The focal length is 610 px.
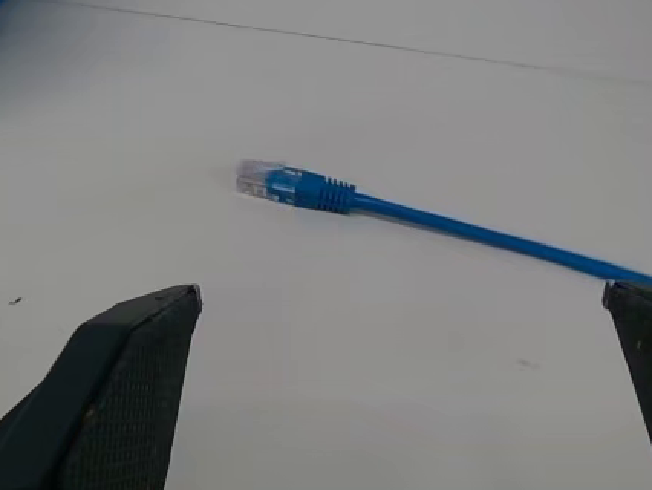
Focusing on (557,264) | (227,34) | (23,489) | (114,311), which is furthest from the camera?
(227,34)

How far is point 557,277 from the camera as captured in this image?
20.3 centimetres

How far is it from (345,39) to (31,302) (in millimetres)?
214

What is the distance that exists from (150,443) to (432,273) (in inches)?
5.37

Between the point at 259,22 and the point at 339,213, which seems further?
the point at 259,22

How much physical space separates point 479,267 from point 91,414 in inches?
6.33

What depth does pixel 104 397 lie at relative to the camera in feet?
0.218

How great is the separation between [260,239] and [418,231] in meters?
0.056

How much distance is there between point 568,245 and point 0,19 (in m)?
0.277

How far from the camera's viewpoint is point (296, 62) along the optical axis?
0.295 m

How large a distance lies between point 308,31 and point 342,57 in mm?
29

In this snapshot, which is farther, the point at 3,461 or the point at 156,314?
the point at 156,314

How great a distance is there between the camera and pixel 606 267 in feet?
0.674

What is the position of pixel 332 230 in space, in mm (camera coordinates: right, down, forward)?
(3, -5, 210)

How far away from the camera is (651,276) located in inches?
8.12

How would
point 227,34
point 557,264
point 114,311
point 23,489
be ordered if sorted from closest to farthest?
point 23,489
point 114,311
point 557,264
point 227,34

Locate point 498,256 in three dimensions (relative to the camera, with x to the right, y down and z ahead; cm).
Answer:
(6.0, 0.4, 20.8)

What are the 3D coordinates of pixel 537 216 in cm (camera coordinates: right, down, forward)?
(8.0, -1.1, 22.6)

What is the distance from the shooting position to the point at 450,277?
0.200m

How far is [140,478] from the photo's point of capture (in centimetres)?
7.5

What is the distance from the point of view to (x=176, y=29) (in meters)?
0.305

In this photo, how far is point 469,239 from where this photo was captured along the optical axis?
0.213 m

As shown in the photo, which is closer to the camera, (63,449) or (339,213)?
(63,449)
